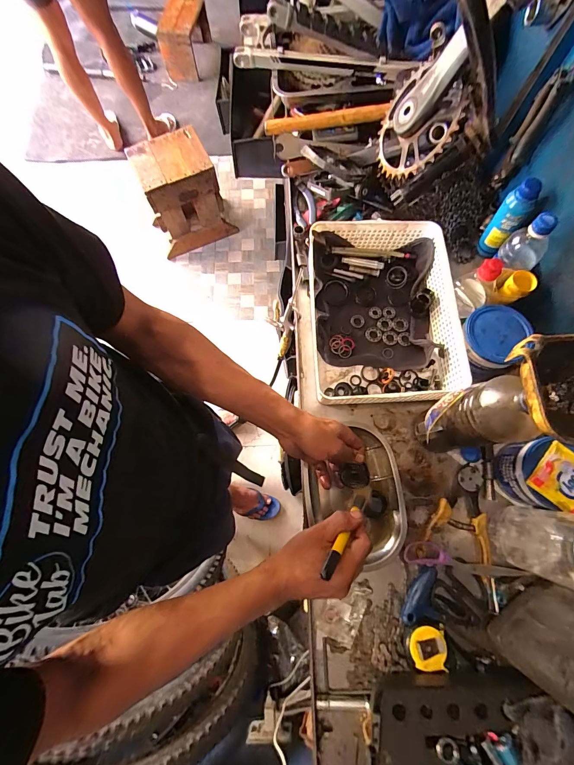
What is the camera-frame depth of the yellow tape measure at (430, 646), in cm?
48.0
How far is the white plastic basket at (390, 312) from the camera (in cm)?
59.7
